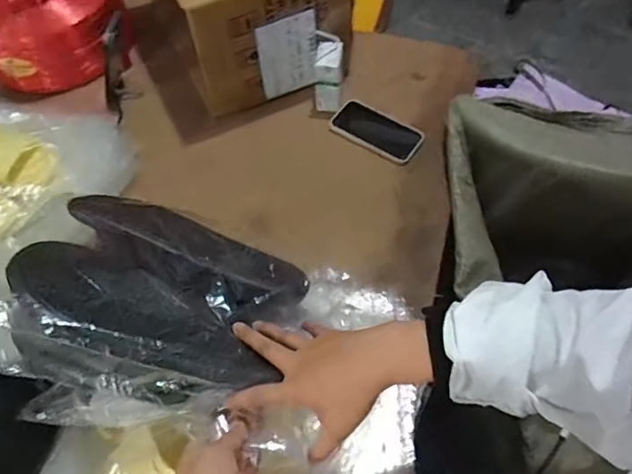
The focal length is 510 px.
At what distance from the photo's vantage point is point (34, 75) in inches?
37.18

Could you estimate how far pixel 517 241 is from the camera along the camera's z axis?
99.9 centimetres

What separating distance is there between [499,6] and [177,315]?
1.80 m

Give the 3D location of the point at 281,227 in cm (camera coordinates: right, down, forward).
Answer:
(-6.2, -1.7, 95.3)

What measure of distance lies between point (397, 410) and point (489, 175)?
48.8 cm

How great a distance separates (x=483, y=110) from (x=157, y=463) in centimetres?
70.3

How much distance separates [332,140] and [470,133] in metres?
0.24

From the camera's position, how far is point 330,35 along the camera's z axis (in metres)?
0.85

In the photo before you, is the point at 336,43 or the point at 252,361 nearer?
the point at 252,361

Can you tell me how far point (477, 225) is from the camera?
818 millimetres

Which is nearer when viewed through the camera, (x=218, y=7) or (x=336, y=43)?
(x=218, y=7)

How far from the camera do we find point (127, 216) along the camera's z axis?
0.56m

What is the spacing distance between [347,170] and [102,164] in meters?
0.41

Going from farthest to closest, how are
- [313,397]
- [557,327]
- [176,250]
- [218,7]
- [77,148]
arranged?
1. [77,148]
2. [218,7]
3. [176,250]
4. [313,397]
5. [557,327]

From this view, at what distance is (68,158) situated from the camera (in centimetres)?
83.3

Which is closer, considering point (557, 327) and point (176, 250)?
point (557, 327)

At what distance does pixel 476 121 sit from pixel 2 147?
755 millimetres

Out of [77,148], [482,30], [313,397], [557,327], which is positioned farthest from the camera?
[482,30]

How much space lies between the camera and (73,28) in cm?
94.7

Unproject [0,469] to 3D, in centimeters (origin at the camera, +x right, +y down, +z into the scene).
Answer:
(-34.2, 25.2, 57.5)

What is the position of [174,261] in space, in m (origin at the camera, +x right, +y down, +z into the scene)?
(-0.143, 0.025, 0.526)

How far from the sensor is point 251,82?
88.3cm

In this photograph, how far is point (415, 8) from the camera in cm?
206.9
